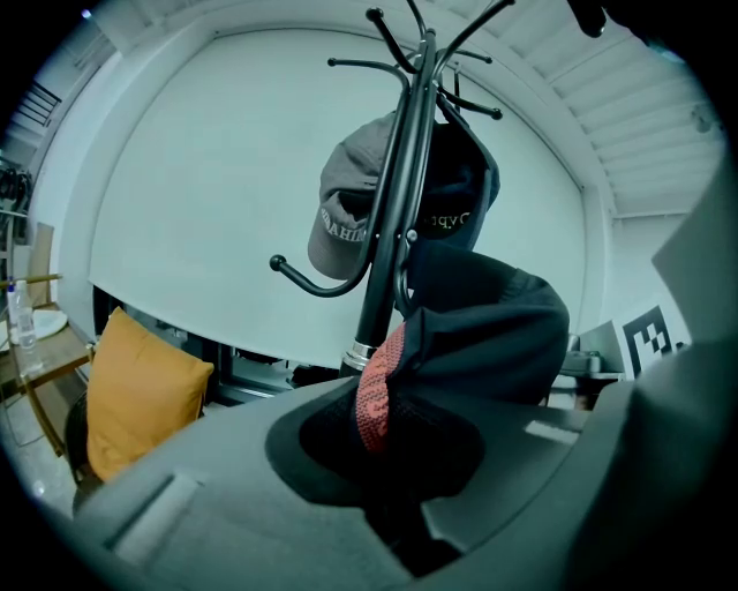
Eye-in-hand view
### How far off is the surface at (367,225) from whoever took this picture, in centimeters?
about 17.3 centimeters

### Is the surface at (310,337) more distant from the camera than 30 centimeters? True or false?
true

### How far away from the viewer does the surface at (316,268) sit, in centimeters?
about 28.7 centimeters

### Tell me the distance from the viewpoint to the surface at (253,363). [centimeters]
about 94.3 centimeters

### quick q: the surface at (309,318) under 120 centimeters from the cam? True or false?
true

